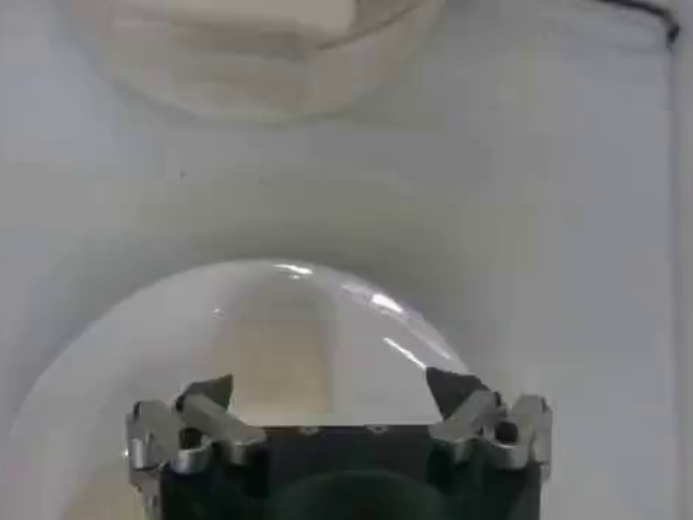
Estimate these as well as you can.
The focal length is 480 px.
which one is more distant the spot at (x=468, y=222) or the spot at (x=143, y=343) the spot at (x=468, y=222)
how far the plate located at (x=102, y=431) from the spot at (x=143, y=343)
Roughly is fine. 59 millimetres
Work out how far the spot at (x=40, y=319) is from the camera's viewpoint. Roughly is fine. 279 millimetres
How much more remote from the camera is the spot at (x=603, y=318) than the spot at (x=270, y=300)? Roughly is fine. 68 millimetres
